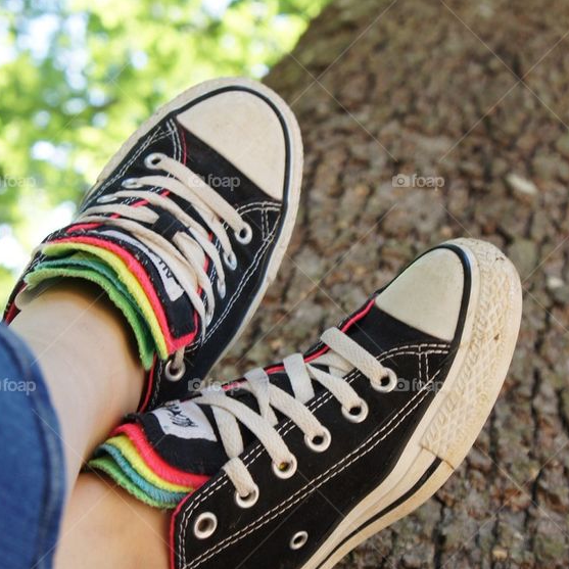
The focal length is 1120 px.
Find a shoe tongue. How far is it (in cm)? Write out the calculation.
Position in the image: (200, 425)
Edges: (155, 452), (398, 321)
Span in the image = √((398 − 155)² + (452 − 321)²) = 276 px
True span ≈ 10.7 cm
Distance = focal length × true span / span in the image = 1120 × 10.7 / 276 = 43.4 cm
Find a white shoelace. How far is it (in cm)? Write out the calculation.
Position in the image: (182, 242)
Edges: (145, 158), (212, 313)
Span in the image = √((212 − 145)² + (313 − 158)²) = 169 px
True span ≈ 7.7 cm
Distance = focal length × true span / span in the image = 1120 × 7.7 / 169 = 51.0 cm
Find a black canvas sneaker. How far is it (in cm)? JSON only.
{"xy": [299, 487], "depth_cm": 43.9}
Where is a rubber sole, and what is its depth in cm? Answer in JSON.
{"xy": [374, 511], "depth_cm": 45.1}
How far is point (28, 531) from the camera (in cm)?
33.0
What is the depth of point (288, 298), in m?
0.622
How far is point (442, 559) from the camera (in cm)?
49.1
